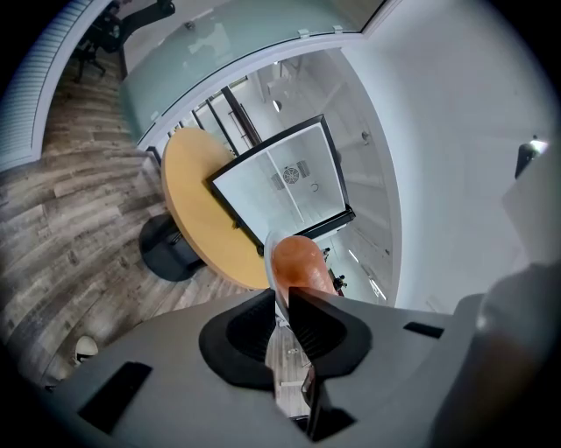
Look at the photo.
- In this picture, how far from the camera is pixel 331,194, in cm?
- 59.3 cm
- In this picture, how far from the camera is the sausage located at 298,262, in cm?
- 10.8 cm
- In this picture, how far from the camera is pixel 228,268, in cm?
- 36.2 cm
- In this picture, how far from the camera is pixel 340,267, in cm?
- 553.2 cm
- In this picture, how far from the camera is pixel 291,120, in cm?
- 337.3 cm
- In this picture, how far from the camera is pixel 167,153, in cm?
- 29.0 cm
